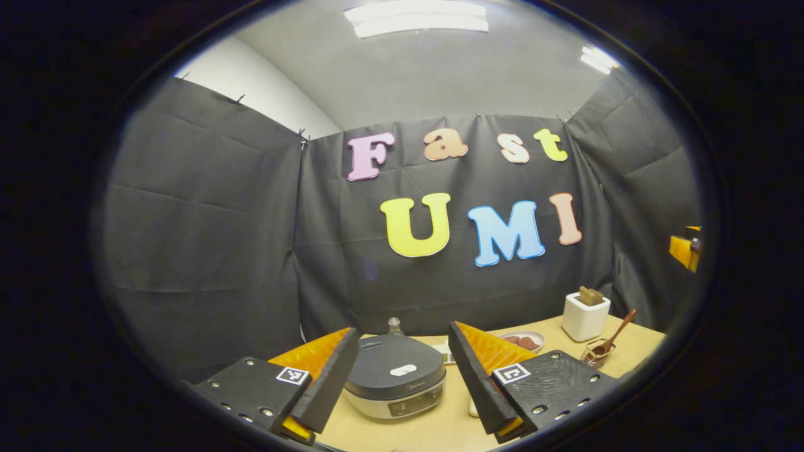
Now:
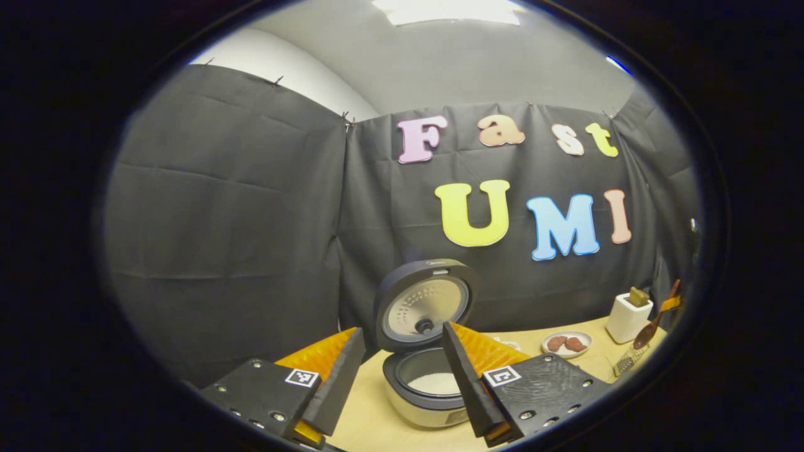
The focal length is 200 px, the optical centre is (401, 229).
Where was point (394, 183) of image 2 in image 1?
[343, 200]
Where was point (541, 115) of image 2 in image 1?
[488, 125]
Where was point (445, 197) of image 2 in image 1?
[389, 212]
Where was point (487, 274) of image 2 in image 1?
[432, 281]
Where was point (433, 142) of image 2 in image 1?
[380, 159]
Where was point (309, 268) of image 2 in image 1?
[270, 282]
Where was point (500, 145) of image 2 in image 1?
[443, 159]
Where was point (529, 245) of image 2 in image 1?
[471, 253]
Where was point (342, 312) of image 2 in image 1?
[303, 321]
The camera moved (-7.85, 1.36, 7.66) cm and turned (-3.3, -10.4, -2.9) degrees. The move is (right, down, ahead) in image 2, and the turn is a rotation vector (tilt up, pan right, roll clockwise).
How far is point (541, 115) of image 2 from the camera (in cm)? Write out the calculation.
In image 1: (488, 125)
Lens distortion: too large to triangulate
Estimated depth ≈ 80.6 cm
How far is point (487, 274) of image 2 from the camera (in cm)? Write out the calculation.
In image 1: (432, 281)
Lens distortion: too large to triangulate
Estimated depth ≈ 77.5 cm
